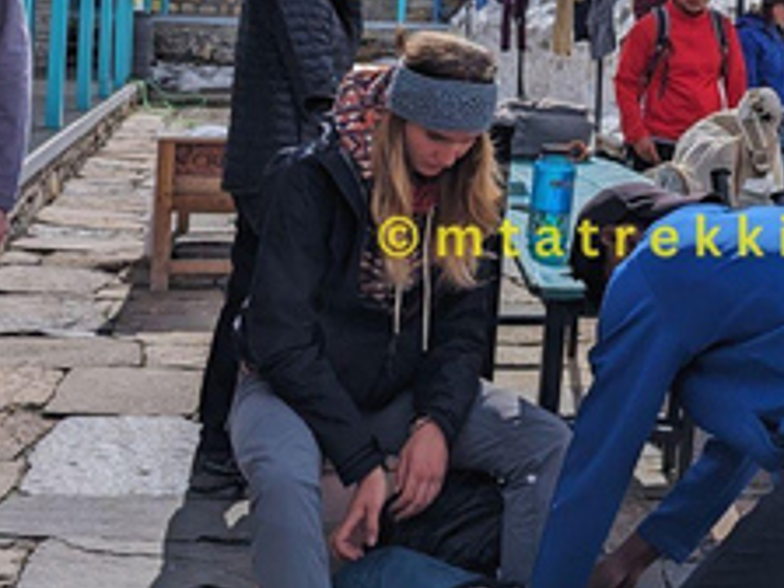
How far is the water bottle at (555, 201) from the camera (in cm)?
492.2
